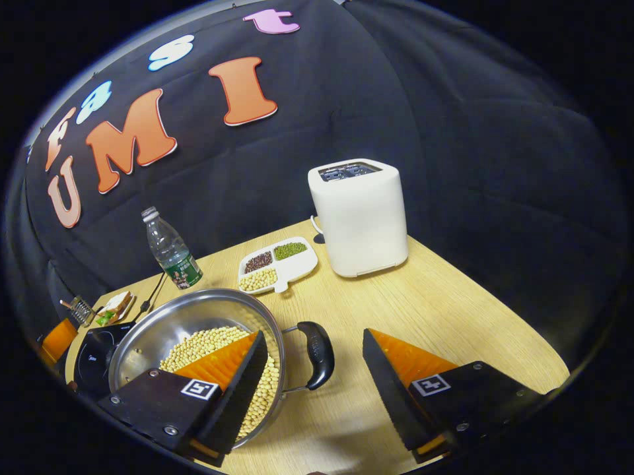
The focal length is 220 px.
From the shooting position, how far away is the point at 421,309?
21.5 centimetres

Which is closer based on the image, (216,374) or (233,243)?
(216,374)

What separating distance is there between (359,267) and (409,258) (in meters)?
0.09

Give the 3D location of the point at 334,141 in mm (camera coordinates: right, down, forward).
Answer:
(54, -326, 573)

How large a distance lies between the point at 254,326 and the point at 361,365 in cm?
14.0

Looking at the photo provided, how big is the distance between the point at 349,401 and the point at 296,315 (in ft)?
0.50

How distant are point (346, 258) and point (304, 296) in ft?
0.29

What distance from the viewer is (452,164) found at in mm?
530

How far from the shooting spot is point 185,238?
58.0cm

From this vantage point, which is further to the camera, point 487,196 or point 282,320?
point 487,196

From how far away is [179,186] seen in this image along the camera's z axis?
50.8 cm

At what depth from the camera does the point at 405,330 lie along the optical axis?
0.20 m

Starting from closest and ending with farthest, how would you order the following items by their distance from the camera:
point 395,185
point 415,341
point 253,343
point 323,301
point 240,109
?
point 253,343, point 415,341, point 395,185, point 323,301, point 240,109

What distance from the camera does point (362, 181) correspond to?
0.780 ft

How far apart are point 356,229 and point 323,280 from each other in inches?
4.45

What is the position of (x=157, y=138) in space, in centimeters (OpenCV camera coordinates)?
(-45.3, -32.8, 41.2)

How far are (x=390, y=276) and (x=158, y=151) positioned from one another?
0.67 m

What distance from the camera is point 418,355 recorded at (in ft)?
0.30

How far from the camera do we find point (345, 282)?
302mm

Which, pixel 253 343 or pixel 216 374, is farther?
pixel 253 343

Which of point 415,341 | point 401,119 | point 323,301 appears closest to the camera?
point 415,341

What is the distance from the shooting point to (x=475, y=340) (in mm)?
147

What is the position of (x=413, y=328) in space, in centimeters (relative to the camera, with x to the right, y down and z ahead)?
(10.6, 11.2, 19.5)
